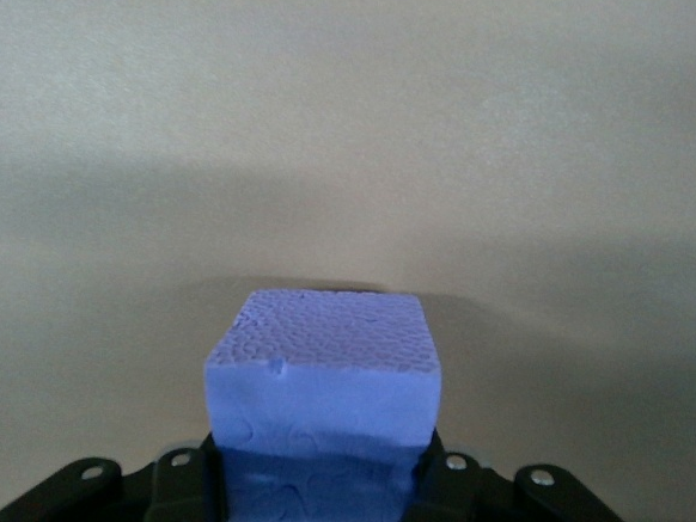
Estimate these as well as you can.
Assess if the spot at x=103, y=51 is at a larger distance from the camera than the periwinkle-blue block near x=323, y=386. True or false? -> true
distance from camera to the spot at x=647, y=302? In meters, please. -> That's 0.191m.
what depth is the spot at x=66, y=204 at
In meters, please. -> That's 0.195m.
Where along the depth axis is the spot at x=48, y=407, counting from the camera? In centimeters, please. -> 21.3cm from the camera.
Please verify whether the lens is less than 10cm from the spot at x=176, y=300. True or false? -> false
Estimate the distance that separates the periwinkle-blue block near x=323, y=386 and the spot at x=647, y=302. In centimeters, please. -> Around 15.4cm, point to point.
